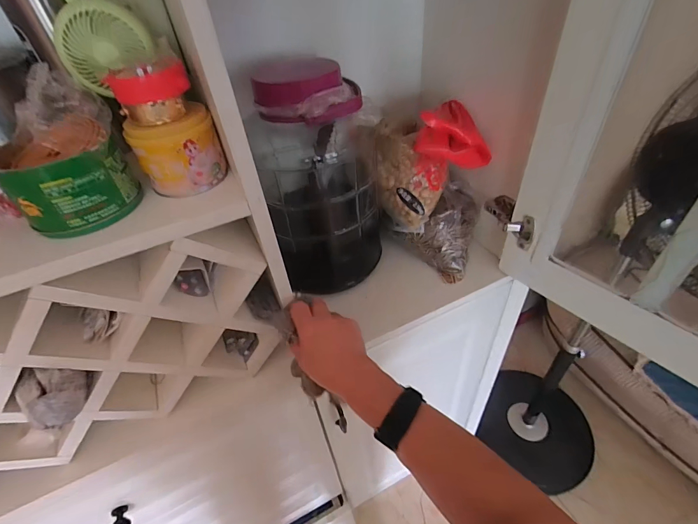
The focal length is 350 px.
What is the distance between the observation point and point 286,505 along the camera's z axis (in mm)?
877

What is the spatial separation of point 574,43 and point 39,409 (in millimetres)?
694

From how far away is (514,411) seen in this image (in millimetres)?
1292

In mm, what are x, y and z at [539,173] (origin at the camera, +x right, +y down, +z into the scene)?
(266, -123, 495)

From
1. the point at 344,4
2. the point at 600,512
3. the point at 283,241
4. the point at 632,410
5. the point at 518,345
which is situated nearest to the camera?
the point at 283,241

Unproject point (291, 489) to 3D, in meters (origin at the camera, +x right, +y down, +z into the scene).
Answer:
(-0.139, 0.548, 0.853)

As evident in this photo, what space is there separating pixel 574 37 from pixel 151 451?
2.525ft

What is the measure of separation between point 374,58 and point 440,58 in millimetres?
120

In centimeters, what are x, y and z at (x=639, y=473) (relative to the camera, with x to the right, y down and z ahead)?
(96.8, 70.5, 118.1)

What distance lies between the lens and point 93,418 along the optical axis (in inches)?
17.53

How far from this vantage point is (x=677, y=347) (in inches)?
18.17

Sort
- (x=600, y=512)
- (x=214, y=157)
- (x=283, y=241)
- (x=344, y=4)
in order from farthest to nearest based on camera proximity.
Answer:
(x=600, y=512), (x=344, y=4), (x=283, y=241), (x=214, y=157)

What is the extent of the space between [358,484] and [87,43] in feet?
4.158

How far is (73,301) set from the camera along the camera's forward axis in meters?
0.346

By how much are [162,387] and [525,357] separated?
1.548 metres

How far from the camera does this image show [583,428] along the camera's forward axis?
4.276 feet

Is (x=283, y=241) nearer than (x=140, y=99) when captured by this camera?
No

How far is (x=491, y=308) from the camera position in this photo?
2.312 feet

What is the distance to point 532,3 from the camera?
0.464 metres

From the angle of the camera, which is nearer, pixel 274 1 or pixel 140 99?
pixel 140 99

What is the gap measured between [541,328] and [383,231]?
119.4 cm

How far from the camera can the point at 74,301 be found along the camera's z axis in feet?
1.135

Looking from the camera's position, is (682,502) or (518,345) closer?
(682,502)
